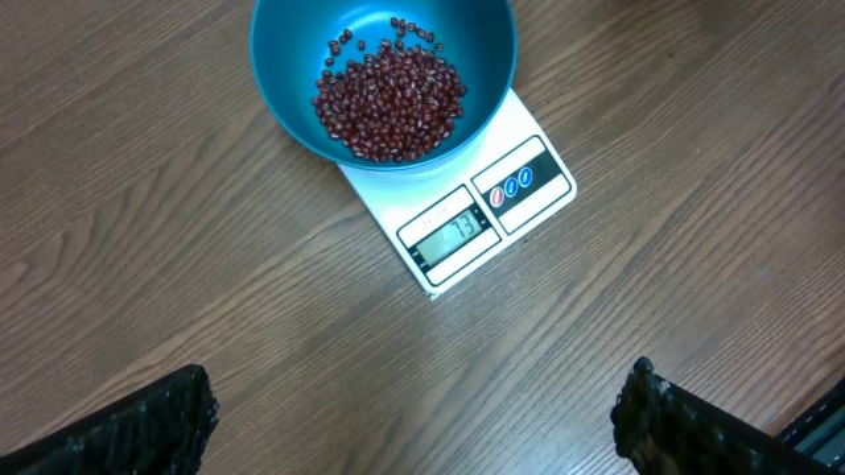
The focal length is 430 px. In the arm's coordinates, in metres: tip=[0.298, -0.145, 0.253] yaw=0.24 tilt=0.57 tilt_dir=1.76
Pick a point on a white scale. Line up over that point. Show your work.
White scale: pixel (456, 206)
Where the gripper would land: (411, 315)
Error right in the image: about 0.034 m
Error up in the image: about 0.088 m
Image right, in the arm's axes = (cos(yaw), sin(yaw)) = (cos(0.24), sin(0.24)) = (0.971, 0.238)
Image up, in the arm's axes = (-sin(yaw), cos(yaw)) = (-0.238, 0.971)
Move = error right * image right + error up * image up = 0.034 * (0.971, 0.238) + 0.088 * (-0.238, 0.971) = (0.012, 0.094) m
Goal = tip + move = (0.298, -0.145) + (0.012, 0.094) = (0.310, -0.051) m
Distance to move = sqrt(0.012^2 + 0.094^2) = 0.095 m
Already lined up (within 0.02 m)? 0.095 >= 0.02, so no
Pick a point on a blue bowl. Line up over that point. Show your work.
Blue bowl: pixel (295, 24)
Where the gripper would land: (411, 315)
Error right in the image: about -0.086 m
Error up in the image: about 0.207 m
Image right, in the arm's axes = (cos(yaw), sin(yaw)) = (cos(0.24), sin(0.24)) = (0.971, 0.238)
Image up, in the arm's axes = (-sin(yaw), cos(yaw)) = (-0.238, 0.971)
Move = error right * image right + error up * image up = -0.086 * (0.971, 0.238) + 0.207 * (-0.238, 0.971) = (-0.133, 0.181) m
Goal = tip + move = (0.298, -0.145) + (-0.133, 0.181) = (0.165, 0.036) m
Distance to move = sqrt((-0.133)^2 + 0.181^2) = 0.225 m
Already lined up (within 0.02 m)? 0.225 >= 0.02, so no
